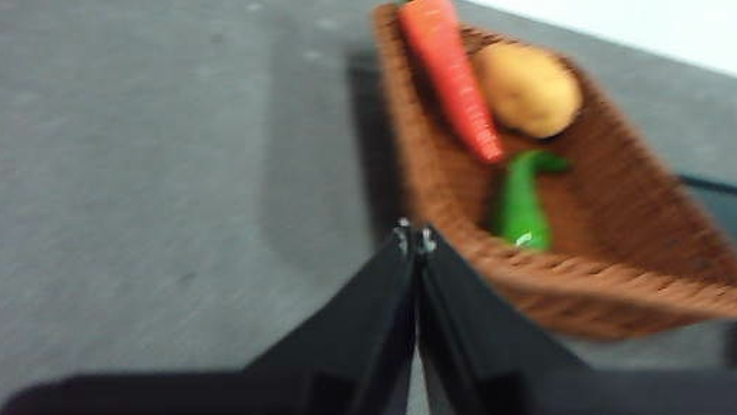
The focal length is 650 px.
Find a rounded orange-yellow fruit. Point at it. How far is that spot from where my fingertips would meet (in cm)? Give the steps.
Where the fingertips would meet: pixel (421, 271), depth ≈ 12.3 cm
Rounded orange-yellow fruit: pixel (526, 88), depth ≈ 48.5 cm
Forward = object depth - fingertip depth = 48.5 - 12.3 = 36.2 cm
Right of the fingertips ≈ 8.1 cm
Down from the fingertips ≈ -4.9 cm
Total distance = √(forward² + right² + down²) = √(36.2² + 8.1² + (-4.9)²) = 37.4 cm
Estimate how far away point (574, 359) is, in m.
0.082
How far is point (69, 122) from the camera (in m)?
0.348
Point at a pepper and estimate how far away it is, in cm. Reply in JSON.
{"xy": [521, 198], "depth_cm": 37.5}
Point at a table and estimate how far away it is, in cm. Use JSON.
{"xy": [134, 99], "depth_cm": 38.6}
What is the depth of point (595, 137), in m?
0.486
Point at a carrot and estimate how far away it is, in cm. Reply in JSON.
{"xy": [449, 71], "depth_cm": 46.4}
